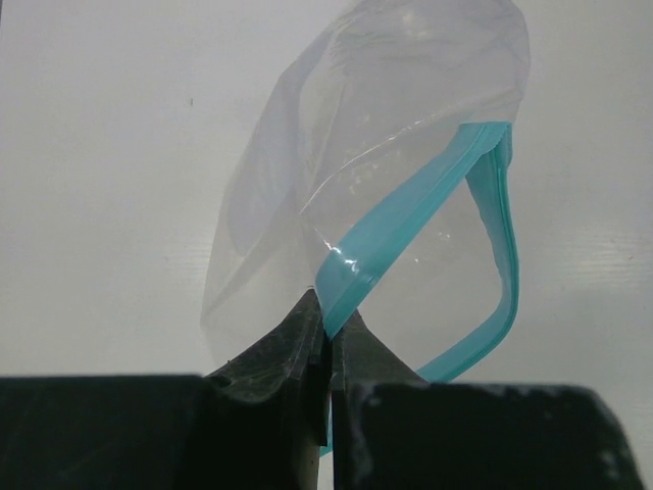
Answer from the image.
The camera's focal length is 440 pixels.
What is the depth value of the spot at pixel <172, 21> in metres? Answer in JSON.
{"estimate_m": 0.445}
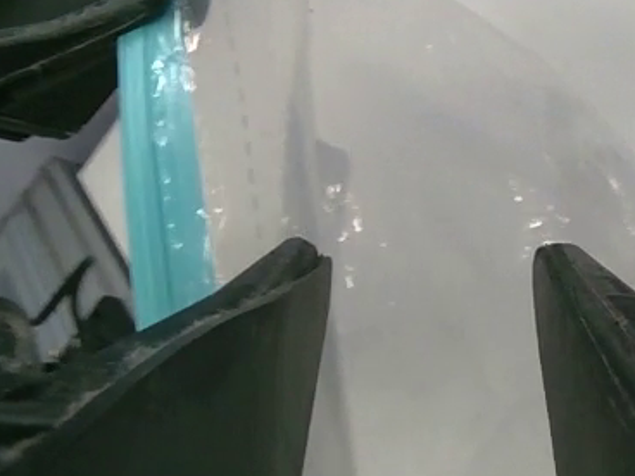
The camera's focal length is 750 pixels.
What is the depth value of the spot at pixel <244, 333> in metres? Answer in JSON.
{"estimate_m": 0.100}
